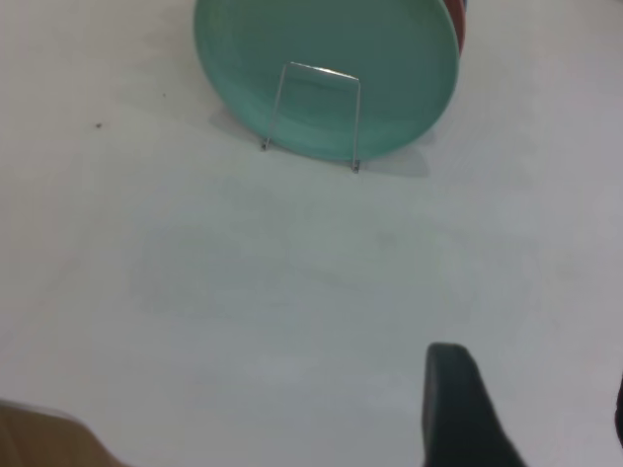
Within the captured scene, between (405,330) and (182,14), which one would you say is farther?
(182,14)

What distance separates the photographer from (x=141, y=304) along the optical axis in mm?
447

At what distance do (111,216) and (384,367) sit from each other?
24.6 centimetres

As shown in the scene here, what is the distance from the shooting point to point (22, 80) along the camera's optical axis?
547 mm

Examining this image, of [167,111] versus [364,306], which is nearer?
[364,306]

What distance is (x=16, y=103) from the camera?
533 mm

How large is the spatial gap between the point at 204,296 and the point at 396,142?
0.684 ft

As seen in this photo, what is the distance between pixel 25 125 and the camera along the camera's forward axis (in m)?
0.522

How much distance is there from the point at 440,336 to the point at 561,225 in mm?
157

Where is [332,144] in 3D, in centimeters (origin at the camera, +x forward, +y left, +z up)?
(53.0, -1.8, 7.9)

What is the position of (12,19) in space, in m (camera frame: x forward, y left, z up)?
(0.584, 0.289, 0.208)

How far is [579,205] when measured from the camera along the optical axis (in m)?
0.534

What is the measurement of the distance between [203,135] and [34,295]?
194 mm

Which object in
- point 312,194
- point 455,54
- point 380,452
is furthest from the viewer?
point 312,194

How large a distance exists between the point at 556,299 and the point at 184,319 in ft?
0.958

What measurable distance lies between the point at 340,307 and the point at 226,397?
0.108m

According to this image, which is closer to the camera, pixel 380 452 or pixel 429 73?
pixel 380 452

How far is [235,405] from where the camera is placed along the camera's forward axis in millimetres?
416

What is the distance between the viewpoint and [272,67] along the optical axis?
517mm

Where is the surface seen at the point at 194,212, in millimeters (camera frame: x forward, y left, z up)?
(493, 96, 17)

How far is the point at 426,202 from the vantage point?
0.520m

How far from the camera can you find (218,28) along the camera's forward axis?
0.501 meters

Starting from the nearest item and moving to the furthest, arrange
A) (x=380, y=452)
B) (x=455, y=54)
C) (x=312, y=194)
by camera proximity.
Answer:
(x=380, y=452) → (x=455, y=54) → (x=312, y=194)
